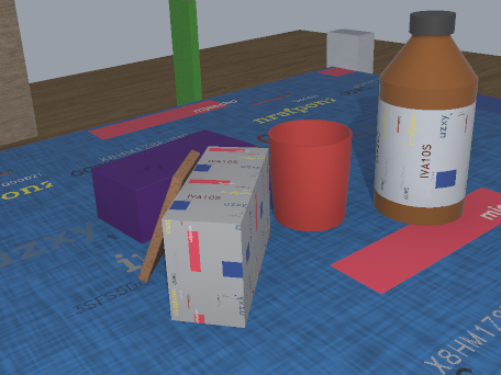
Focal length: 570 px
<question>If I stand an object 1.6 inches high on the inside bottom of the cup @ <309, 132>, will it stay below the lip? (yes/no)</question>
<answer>Yes</answer>
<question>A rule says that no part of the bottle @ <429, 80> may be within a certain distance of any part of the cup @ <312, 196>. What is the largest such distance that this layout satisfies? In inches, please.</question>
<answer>0.9</answer>
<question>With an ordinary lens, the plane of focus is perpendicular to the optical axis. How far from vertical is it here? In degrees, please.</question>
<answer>25</answer>
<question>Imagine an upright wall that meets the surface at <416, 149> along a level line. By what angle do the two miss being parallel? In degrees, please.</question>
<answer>0</answer>
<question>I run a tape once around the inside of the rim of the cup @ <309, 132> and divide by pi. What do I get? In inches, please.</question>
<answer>2.3</answer>
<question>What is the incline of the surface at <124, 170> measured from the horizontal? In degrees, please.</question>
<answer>0</answer>
